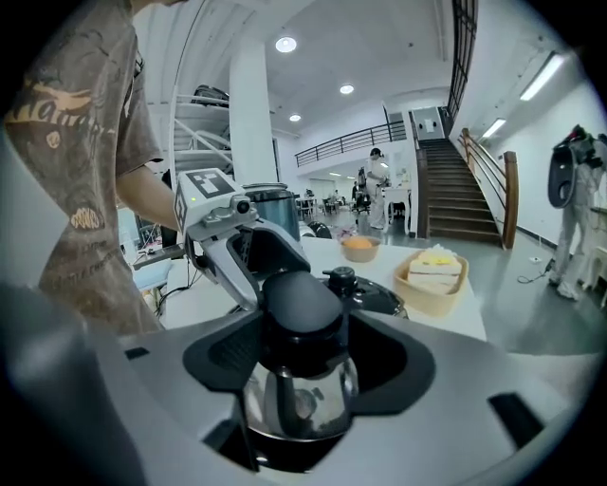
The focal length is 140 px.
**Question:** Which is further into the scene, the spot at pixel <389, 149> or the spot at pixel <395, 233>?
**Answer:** The spot at pixel <389, 149>.

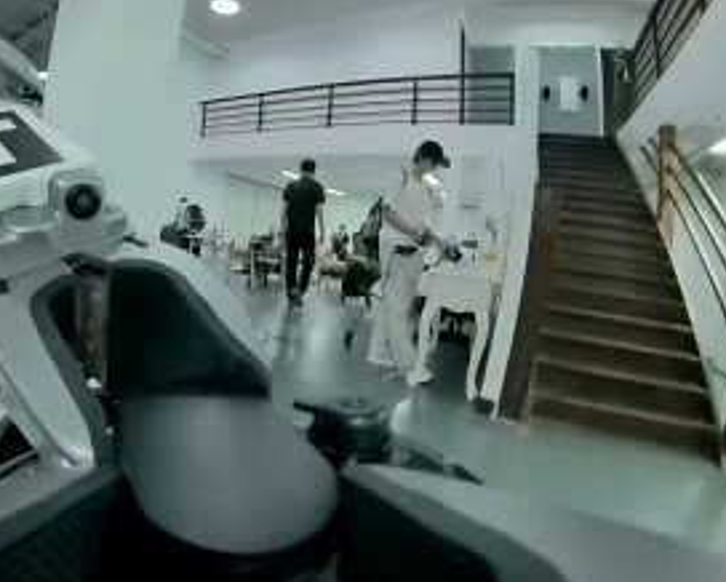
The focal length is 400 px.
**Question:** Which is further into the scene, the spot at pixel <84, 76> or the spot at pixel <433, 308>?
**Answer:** The spot at pixel <433, 308>.

